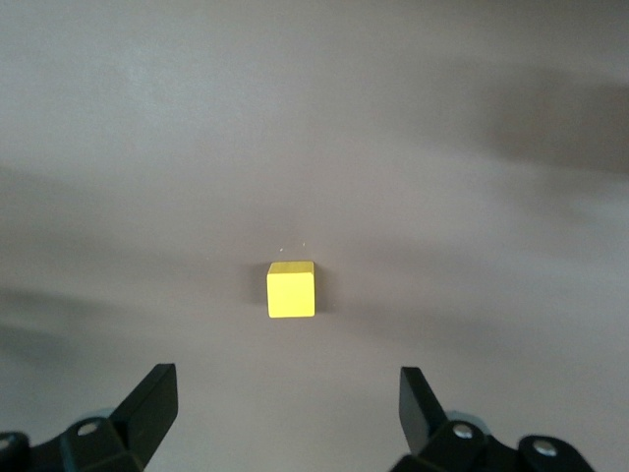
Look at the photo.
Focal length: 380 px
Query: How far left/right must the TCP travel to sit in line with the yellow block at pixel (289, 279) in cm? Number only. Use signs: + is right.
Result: -1.6
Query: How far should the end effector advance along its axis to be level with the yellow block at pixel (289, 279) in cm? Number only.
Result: 23.6
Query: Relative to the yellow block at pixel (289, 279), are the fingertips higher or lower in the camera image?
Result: lower
